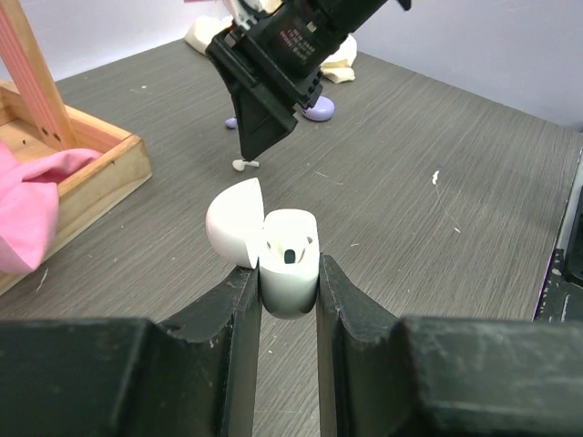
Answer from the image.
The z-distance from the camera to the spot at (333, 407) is 7.7 cm.
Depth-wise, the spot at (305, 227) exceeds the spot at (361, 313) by 5.1 cm.
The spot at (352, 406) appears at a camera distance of 6.3 cm.
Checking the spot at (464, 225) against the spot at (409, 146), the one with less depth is the spot at (464, 225).
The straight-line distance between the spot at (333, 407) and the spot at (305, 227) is 7.0 cm.
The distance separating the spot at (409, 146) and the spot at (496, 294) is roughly 24.2 cm.
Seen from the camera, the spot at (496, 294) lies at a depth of 34.4 cm.
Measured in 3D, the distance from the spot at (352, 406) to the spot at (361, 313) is 2.4 cm.
